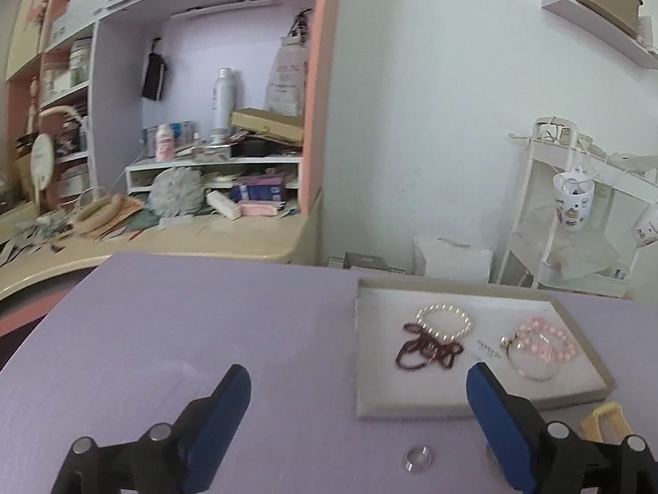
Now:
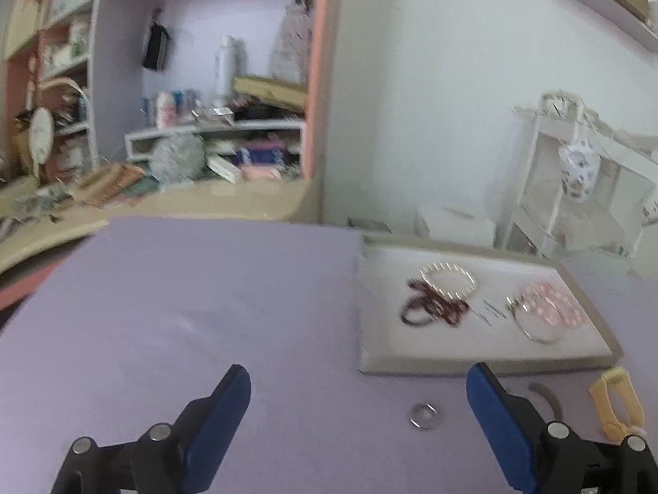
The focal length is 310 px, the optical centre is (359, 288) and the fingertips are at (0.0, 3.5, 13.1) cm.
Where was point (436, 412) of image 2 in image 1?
[430, 456]
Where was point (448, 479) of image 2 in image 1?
out of view
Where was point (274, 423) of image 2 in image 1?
[272, 468]
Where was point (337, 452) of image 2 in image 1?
out of view
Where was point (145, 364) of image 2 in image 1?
[144, 404]
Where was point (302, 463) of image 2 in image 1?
out of view
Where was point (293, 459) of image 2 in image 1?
out of view
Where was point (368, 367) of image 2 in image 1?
[364, 413]
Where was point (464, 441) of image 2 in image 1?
[456, 482]
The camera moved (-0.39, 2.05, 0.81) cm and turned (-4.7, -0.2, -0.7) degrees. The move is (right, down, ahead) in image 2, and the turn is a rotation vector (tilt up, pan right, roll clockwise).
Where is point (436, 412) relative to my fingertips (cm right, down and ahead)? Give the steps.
Match in image 1: (430, 456)
Lens distortion: too large to triangulate
Depth ≈ 22.0 cm
Right of the camera ≈ 5.9 cm
Down from the camera ≈ 9.6 cm
From the fingertips = (right, down, depth) − fingertips = (5.9, 9.6, 22.0) − (0.0, 3.5, 13.1) = (5.9, 6.1, 8.9) cm
Between the fingers? no
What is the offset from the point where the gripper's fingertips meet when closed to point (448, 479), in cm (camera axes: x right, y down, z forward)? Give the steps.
Match in image 1: out of view, so can't triangulate
Depth ≈ 17.7 cm
Right of the camera ≈ 6.1 cm
Down from the camera ≈ 13.1 cm
From the fingertips = (right, down, depth) − fingertips = (6.1, 13.1, 17.7) − (0.0, 3.5, 13.1) = (6.1, 9.6, 4.6) cm
Between the fingers? no
